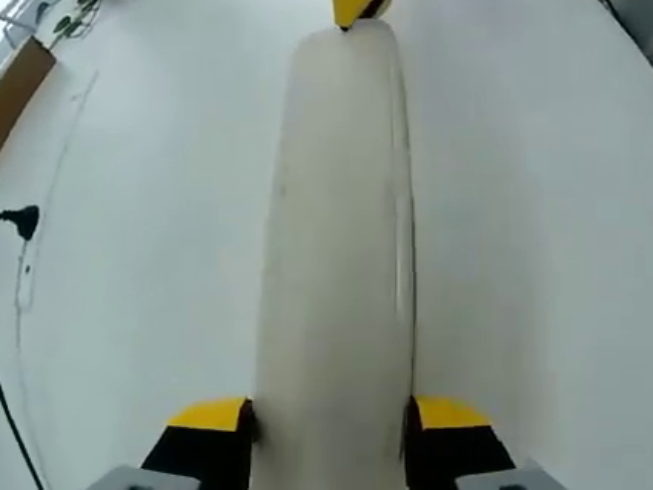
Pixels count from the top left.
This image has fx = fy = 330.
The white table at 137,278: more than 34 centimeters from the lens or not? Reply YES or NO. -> NO.
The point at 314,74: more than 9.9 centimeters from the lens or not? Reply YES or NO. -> YES.
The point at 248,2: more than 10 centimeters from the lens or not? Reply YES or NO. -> YES.
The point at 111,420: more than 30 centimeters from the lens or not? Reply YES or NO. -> NO.
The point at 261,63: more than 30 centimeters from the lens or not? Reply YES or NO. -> NO.
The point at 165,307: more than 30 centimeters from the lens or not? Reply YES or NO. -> NO.
